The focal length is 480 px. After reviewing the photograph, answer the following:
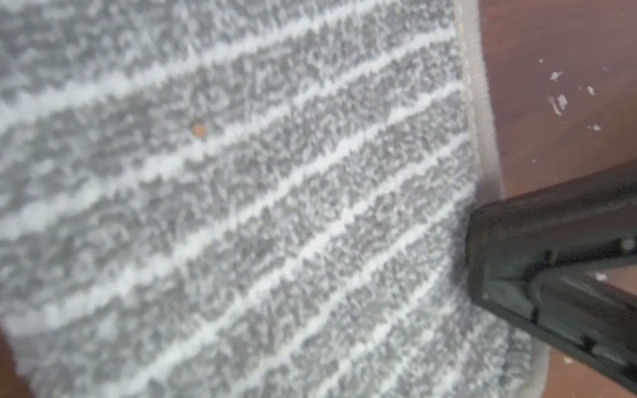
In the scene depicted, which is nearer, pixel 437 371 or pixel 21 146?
pixel 21 146

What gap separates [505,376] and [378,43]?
10.0 centimetres

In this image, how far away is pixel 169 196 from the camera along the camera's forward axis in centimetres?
8.4

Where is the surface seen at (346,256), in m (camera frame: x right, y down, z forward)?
(0.006, 0.012, 0.111)

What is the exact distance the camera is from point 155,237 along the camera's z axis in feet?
0.27

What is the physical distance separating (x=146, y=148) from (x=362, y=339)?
65 mm

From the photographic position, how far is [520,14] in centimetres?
18.4

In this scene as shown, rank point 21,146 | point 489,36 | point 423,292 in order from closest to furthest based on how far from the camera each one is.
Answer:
point 21,146
point 423,292
point 489,36

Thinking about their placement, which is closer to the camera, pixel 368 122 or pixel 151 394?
pixel 151 394

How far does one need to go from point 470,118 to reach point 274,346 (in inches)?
3.29

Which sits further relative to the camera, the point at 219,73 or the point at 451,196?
the point at 451,196

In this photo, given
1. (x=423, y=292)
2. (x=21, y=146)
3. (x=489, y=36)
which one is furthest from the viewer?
(x=489, y=36)

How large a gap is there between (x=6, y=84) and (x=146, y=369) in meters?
0.05

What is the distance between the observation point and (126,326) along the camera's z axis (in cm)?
8.2

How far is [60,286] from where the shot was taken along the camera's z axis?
76mm

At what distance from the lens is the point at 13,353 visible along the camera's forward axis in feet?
0.25

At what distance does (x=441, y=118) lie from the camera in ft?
0.43

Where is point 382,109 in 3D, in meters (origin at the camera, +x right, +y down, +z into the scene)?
(0.015, -0.020, 0.118)

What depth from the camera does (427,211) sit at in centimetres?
12.8

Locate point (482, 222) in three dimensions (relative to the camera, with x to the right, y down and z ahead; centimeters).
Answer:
(4.2, 0.6, 12.8)

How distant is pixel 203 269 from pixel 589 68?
19.2 centimetres

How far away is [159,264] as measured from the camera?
83mm
